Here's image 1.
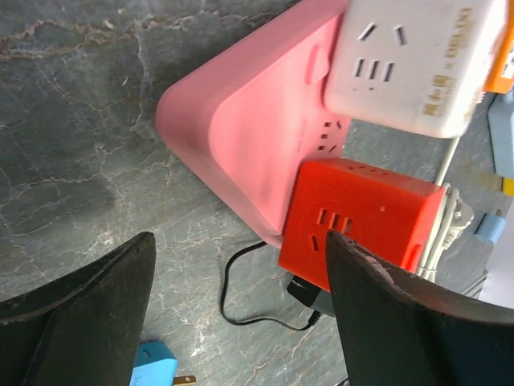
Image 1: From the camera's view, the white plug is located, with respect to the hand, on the right.
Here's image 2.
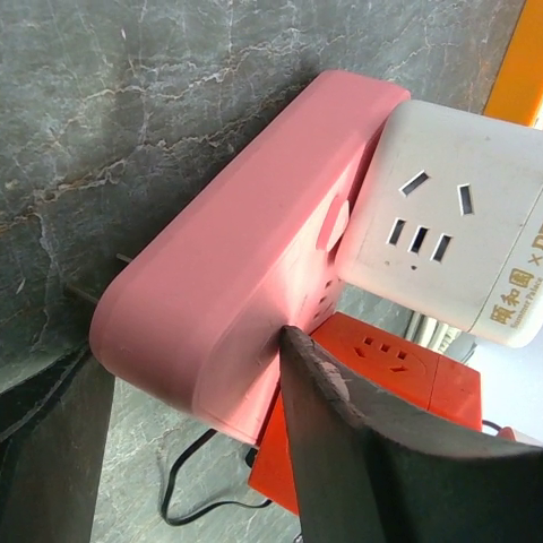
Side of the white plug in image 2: right.
